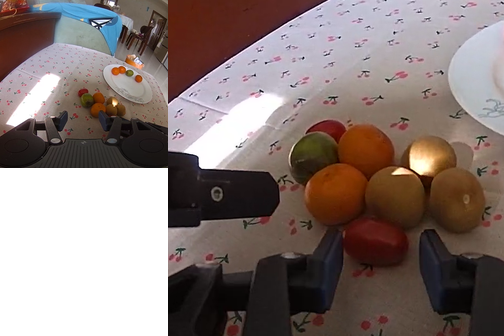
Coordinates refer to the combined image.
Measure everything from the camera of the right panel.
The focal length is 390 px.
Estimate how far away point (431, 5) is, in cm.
42.1
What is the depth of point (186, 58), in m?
0.394
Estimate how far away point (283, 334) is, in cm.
6.1
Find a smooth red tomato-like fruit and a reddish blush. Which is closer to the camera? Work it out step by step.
Smooth red tomato-like fruit: pixel (376, 241), depth ≈ 16.6 cm
Reddish blush: pixel (328, 127), depth ≈ 24.1 cm
Comparison: 16.6 < 24.1
Closer: smooth red tomato-like fruit
